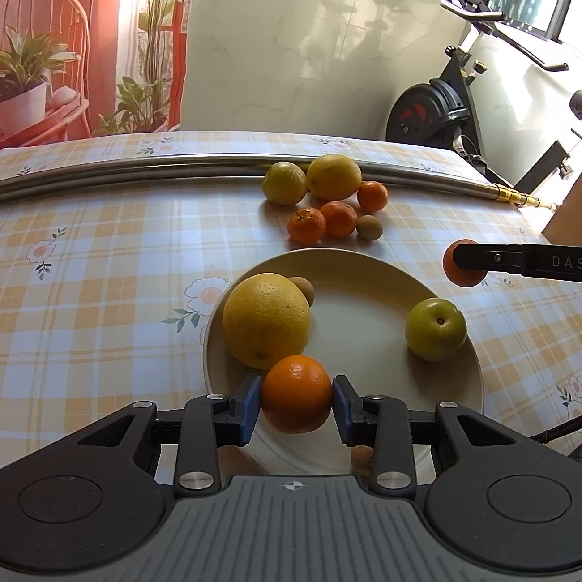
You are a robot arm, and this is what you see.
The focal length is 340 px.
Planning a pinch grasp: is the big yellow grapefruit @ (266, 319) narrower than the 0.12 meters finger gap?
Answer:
Yep
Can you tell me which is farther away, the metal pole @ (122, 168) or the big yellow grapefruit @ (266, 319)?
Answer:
The metal pole is the more distant one.
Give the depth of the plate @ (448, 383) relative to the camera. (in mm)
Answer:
I'd estimate 226 millimeters.
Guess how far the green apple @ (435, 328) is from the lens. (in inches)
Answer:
Roughly 9 inches.
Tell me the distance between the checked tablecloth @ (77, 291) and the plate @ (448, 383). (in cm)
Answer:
Approximately 29 centimeters.
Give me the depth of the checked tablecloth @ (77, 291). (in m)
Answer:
Its depth is about 0.22 meters.
